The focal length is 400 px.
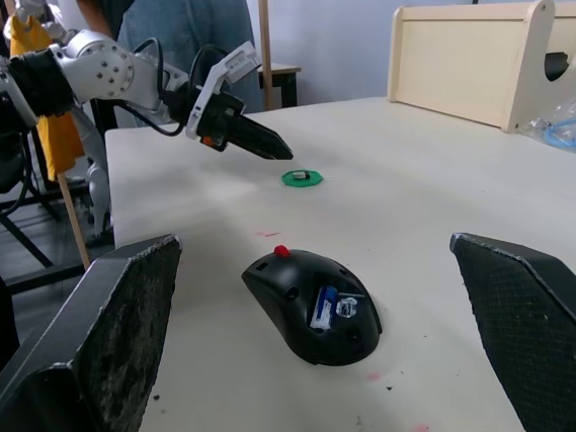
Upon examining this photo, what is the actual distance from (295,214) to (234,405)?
217mm

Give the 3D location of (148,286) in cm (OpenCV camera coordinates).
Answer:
(-2.8, 1.4, 7.9)

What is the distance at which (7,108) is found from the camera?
0.359 m

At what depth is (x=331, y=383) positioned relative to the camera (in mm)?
208

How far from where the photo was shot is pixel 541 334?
7.0 cm

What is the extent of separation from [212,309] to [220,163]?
1.008 feet

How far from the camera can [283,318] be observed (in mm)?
238

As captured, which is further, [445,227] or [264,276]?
[445,227]

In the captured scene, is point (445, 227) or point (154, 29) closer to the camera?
point (445, 227)

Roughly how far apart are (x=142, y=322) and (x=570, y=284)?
0.256 ft

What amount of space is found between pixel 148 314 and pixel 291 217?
0.309 m

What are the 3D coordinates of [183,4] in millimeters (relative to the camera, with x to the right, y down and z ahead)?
(-243, -493, 915)

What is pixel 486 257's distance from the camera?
88 millimetres

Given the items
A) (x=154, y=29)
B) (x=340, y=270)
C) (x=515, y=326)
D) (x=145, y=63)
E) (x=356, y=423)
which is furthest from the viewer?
(x=154, y=29)

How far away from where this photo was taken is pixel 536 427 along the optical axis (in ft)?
0.236

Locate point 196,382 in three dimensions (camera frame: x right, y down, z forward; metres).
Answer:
(-0.049, 0.090, 0.213)

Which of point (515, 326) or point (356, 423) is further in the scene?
point (356, 423)

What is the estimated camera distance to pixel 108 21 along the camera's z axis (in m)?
0.952

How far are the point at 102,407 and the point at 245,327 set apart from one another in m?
0.195

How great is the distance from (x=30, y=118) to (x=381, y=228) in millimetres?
346

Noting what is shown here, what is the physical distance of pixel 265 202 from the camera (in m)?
0.417

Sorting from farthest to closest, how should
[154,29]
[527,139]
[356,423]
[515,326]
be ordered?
[154,29] > [527,139] > [356,423] > [515,326]

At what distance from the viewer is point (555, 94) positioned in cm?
61.2
